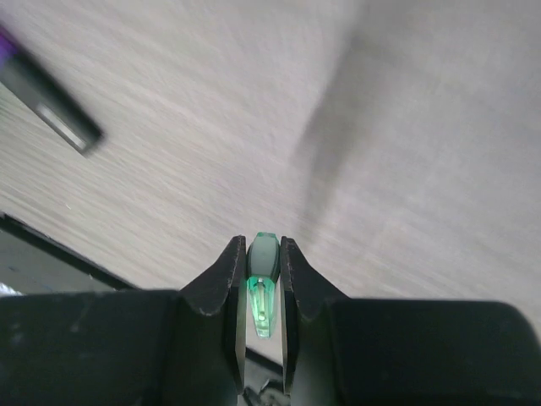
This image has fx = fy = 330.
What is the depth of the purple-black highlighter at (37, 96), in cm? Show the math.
True span ≈ 2.6 cm
Endpoints: (27, 106), (55, 79)
Span in pixels = √((55 − 27)² + (106 − 79)²) = 39 px
Distance from the camera = focal length × true span / span in pixels = 330 × 2.6 / 39 = 22.0 cm
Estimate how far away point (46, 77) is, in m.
0.219
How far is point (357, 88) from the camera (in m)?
0.169
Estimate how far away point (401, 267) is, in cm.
22.3
